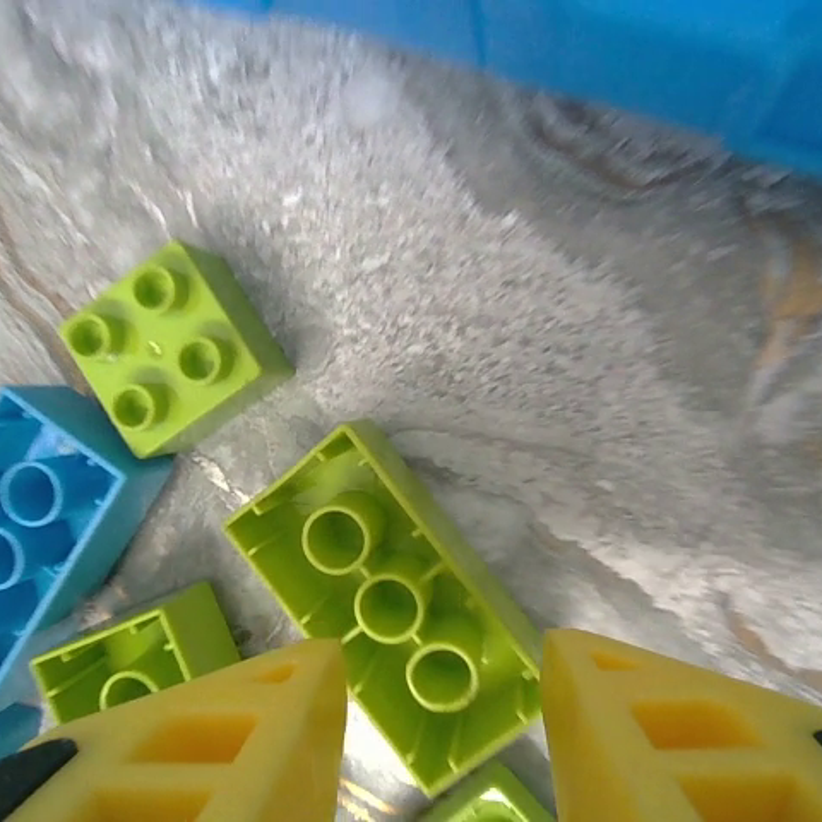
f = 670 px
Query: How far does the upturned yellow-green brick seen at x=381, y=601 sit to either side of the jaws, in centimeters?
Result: left by 1.1 centimeters
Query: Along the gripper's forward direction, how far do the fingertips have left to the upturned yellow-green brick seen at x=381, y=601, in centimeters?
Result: 3.0 centimeters
